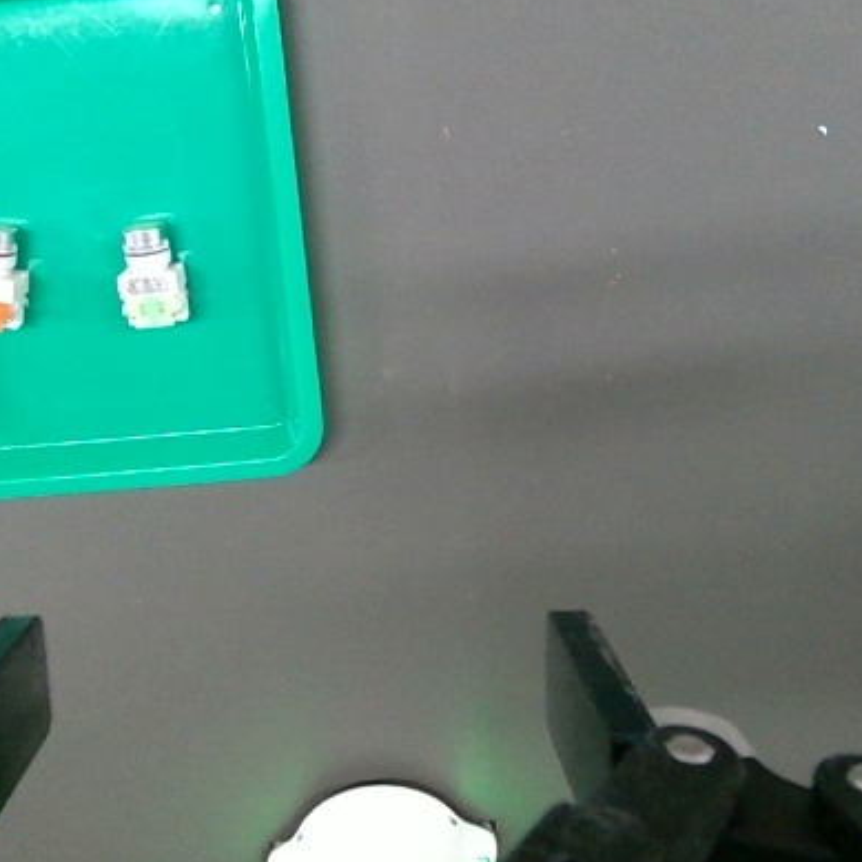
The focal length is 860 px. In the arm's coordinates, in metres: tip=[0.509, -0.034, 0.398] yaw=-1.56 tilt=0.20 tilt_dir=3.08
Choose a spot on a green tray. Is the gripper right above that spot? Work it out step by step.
Green tray: at (60, 72)
Where the gripper would land: (346, 266)
Offset right in the picture: about -0.169 m
Offset up in the picture: about 0.123 m
Picture right, in the arm's axes = (cos(yaw), sin(yaw)) = (cos(-1.56), sin(-1.56)) = (0.011, -1.000)
Picture up, in the arm's axes = (-sin(yaw), cos(yaw)) = (1.000, 0.011)
Move = offset right * picture right + offset up * picture up = -0.169 * (0.011, -1.000) + 0.123 * (1.000, 0.011) = (0.121, 0.170) m
Target = tip + move = (0.509, -0.034) + (0.121, 0.170) = (0.630, 0.136) m
Distance to move = sqrt(0.121^2 + 0.170^2) = 0.209 m
Lined up (within 0.02 m)? 0.209 >= 0.02, so no
